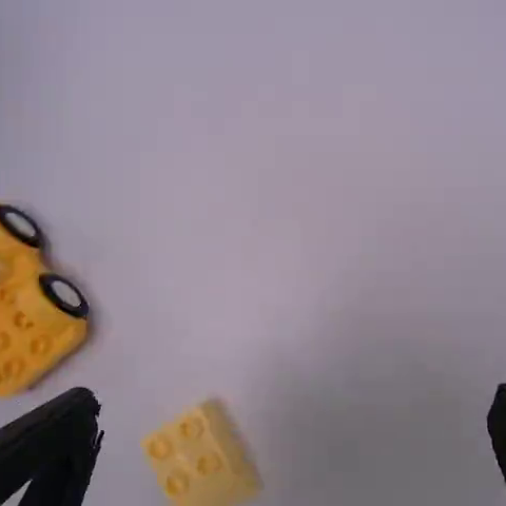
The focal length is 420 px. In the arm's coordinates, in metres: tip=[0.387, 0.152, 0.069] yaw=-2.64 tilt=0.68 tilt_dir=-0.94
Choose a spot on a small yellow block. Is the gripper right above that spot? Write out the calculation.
Small yellow block: pixel (197, 458)
Spot straight below the gripper: (321, 377)
Gap right in the image ≈ -0.055 m
Gap up in the image ≈ -0.033 m
Image right, in the arm's axes = (cos(yaw), sin(yaw)) = (cos(-2.64), sin(-2.64)) = (-0.877, -0.481)
Image up, in the arm's axes = (-sin(yaw), cos(yaw)) = (0.481, -0.877)
Move = gap right · image right + gap up · image up = -0.055 · (-0.877, -0.481) + (-0.033) · (0.481, -0.877) = (0.032, 0.055) m
Target = tip + move = (0.387, 0.152) + (0.032, 0.055) = (0.419, 0.207) m
Length of the move = √(0.032² + 0.055²) = 0.064 m
Lined up (within 0.02 m)? 0.064 ≥ 0.02, so no
